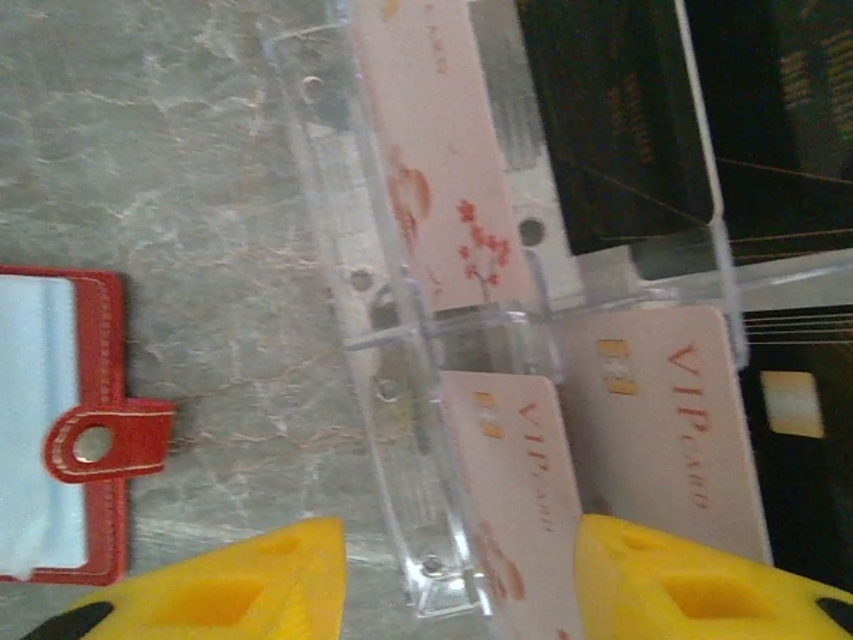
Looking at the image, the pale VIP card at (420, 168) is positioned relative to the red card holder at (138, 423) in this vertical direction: up.
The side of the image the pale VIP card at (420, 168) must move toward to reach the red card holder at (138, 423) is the left.
